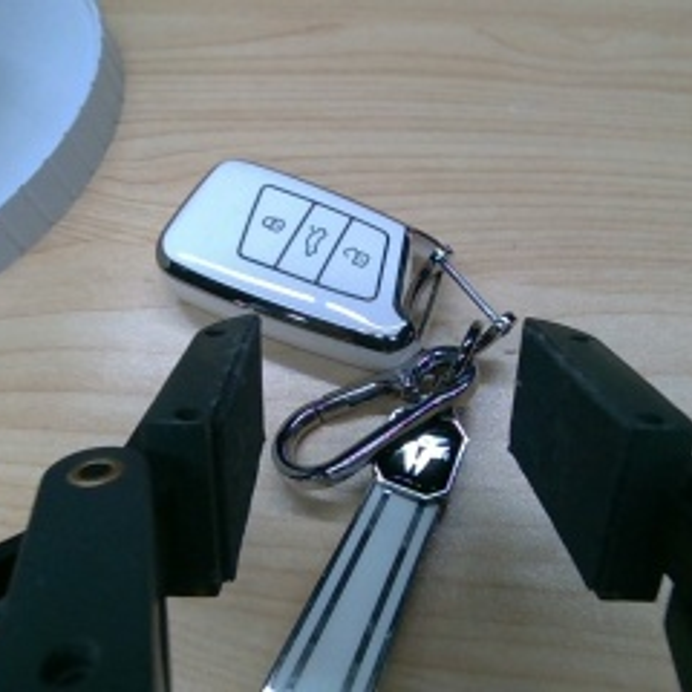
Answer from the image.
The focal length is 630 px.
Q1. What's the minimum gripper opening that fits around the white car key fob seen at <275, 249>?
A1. I'd say 37 millimetres.

